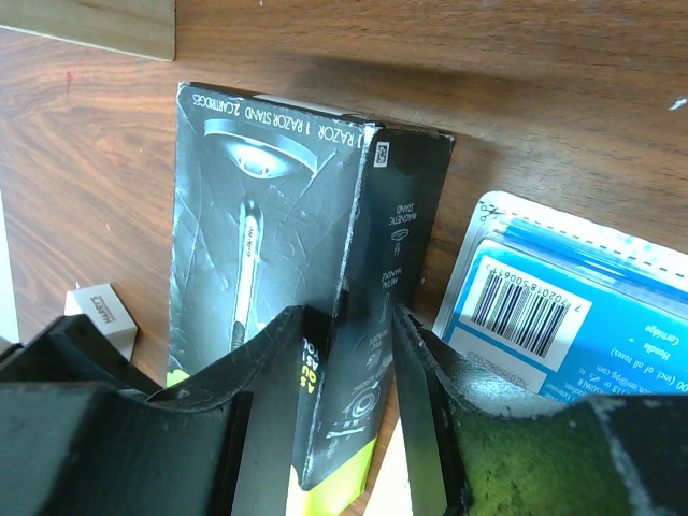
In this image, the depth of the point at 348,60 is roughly 17.7 centimeters.
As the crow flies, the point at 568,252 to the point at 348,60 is 11.6 centimeters.
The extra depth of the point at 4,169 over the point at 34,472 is 46.2 centimeters.
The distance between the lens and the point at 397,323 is 13.6 centimeters.
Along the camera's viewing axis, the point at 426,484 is 8.6 centimeters out.
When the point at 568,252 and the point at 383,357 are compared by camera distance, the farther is the point at 383,357.
